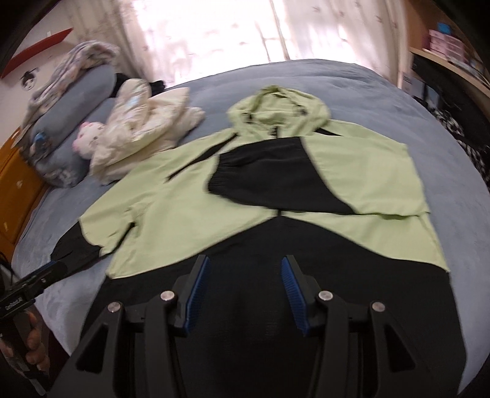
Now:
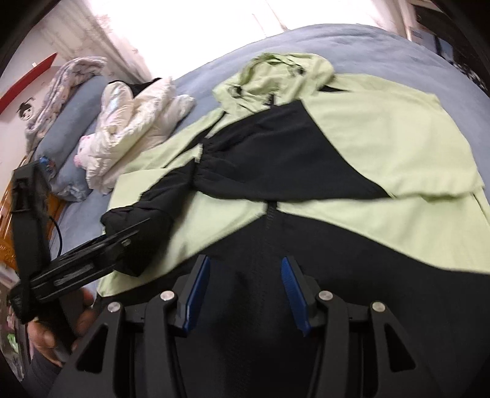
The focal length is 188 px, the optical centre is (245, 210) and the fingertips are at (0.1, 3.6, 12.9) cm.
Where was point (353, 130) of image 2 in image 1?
[337, 167]
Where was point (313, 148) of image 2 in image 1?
[307, 176]
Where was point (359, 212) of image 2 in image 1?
[337, 221]
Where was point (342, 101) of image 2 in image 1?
[332, 143]
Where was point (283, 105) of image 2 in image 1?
[286, 138]
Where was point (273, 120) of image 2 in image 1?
[279, 150]
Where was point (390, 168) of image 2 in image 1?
[359, 196]
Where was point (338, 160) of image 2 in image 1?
[324, 187]
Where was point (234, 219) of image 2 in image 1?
[250, 218]
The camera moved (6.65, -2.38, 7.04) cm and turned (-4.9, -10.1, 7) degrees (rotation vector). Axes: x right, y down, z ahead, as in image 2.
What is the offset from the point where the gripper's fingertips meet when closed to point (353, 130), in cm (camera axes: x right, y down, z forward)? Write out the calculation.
In image 1: (337, 167)
Lens distortion: too large to triangulate
Depth by eye ≈ 19.1 cm
Right of the camera ≈ 13.4 cm
Down from the camera ≈ -9.9 cm
From the fingertips = (right, down, depth) - fingertips = (13.4, -9.9, 19.1) - (0.1, 3.6, 12.9) = (13.3, -13.5, 6.2) cm
Between the fingers? no
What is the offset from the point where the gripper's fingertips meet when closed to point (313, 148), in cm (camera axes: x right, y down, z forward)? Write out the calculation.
In image 1: (307, 176)
Lens distortion: small
Without the rotation = (307, 176) rotated by (4.9, 10.1, -7) degrees = (342, 145)
Shift in x = 342 - 313 = 29 px
Pixels from centre = 342 - 245 = 97 px
Depth = (focal length × move right - pixels from centre × move ahead) / shift = (188 × 6.65 - 97 × 7.04) / 29 = (1250.2 - 682.88) / 29 = 567.32 / 29 = 19.6 cm
Right of the camera ≈ 7.7 cm
Down from the camera ≈ -7.0 cm
From the fingertips = (right, down, depth) - fingertips = (7.7, -7.0, 19.6) - (0.1, 3.6, 12.9) = (7.6, -10.6, 6.7) cm
Between the fingers? no
